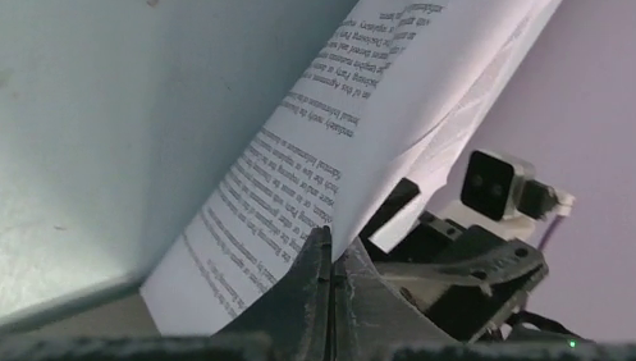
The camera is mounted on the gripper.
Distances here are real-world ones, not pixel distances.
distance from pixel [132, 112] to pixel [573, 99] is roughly 626 mm
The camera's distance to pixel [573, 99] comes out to 674 mm.
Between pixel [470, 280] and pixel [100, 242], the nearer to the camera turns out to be pixel [100, 242].
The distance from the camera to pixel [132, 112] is 186 mm.
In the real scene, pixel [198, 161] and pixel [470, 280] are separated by 152 mm, point to point.
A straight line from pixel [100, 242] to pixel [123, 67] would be 82 mm long.
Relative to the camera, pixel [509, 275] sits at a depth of 294 mm.
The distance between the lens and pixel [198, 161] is 238 mm.
